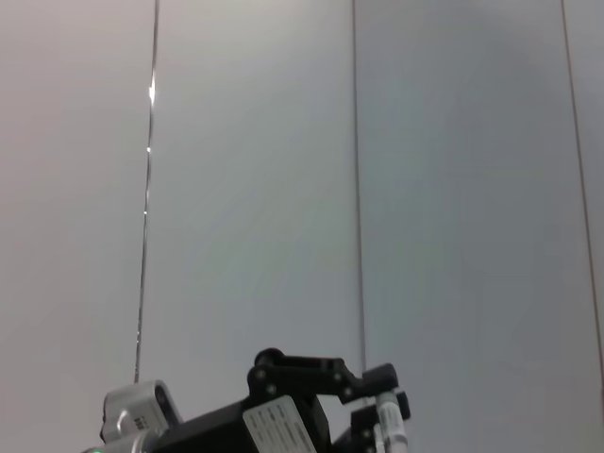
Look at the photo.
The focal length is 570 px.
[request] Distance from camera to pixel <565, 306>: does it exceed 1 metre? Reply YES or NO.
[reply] NO
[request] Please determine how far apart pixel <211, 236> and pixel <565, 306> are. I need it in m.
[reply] around 0.493 metres
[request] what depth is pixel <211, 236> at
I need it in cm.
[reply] around 86.4 centimetres
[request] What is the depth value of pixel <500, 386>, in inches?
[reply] around 26.8 inches
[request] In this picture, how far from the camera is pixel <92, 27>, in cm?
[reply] around 84.1 centimetres
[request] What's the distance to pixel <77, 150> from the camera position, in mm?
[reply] around 803 millimetres
